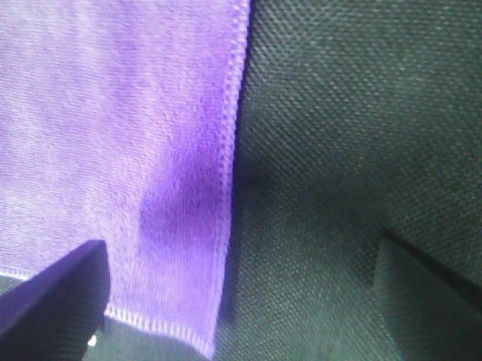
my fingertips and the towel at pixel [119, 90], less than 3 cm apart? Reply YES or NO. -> NO
